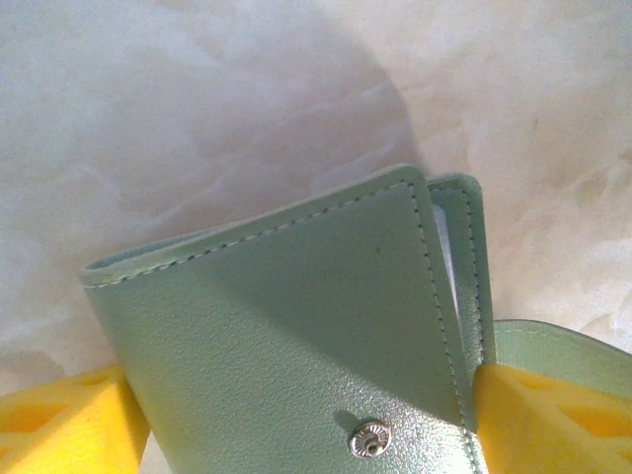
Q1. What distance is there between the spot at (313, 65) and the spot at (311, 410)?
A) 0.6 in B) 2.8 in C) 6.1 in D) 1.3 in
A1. B

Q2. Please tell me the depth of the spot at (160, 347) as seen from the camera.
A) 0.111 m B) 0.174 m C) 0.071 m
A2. C

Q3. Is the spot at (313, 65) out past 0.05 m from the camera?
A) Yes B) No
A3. A

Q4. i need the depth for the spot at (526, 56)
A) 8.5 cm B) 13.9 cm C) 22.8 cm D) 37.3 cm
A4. A

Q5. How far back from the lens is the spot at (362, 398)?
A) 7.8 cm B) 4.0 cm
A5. A

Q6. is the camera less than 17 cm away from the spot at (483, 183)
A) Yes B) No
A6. A

